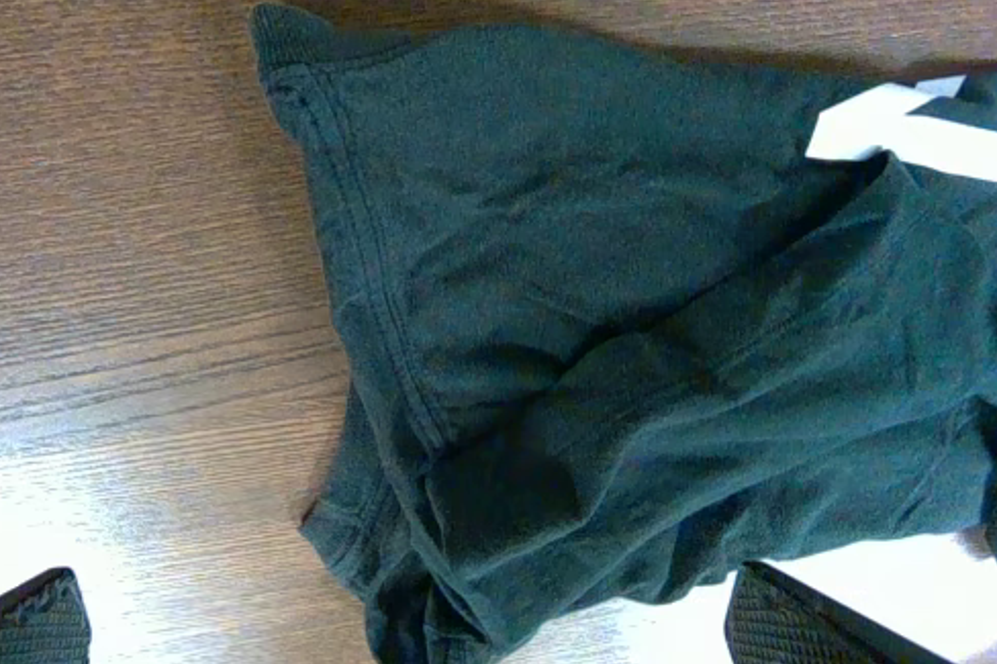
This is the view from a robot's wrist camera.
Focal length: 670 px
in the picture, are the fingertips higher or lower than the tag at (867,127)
lower

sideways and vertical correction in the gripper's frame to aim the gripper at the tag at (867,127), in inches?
right by 5.4 inches / up by 2.0 inches

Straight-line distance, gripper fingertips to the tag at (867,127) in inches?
~8.0 inches

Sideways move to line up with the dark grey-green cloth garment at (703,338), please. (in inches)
right by 3.5 inches

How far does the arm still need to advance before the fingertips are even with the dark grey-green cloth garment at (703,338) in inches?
~4.5 inches

